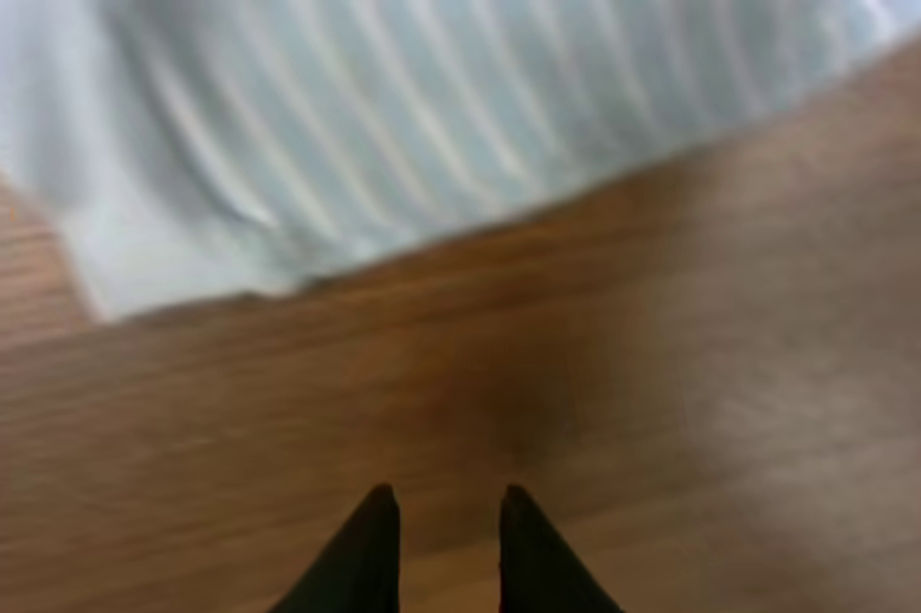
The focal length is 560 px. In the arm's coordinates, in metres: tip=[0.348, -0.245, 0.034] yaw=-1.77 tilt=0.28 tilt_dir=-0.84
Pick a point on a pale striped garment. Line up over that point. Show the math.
Pale striped garment: at (248, 144)
Spot straight below the gripper: (420, 409)
Offset right in the picture ≈ -0.036 m
Offset up in the picture ≈ 0.061 m
Picture right, in the arm's axes = (cos(yaw), sin(yaw)) = (cos(-1.77), sin(-1.77)) = (-0.198, -0.980)
Picture up, in the arm's axes = (-sin(yaw), cos(yaw)) = (0.980, -0.198)
Move = offset right · picture right + offset up · picture up = -0.036 · (-0.198, -0.980) + 0.061 · (0.980, -0.198) = (0.067, 0.023) m
Target = tip + move = (0.348, -0.245) + (0.067, 0.023) = (0.415, -0.222) m
Length of the move = √(0.067² + 0.023²) = 0.071 m
Lined up already (within 0.02 m)? 0.071 ≥ 0.02, so no
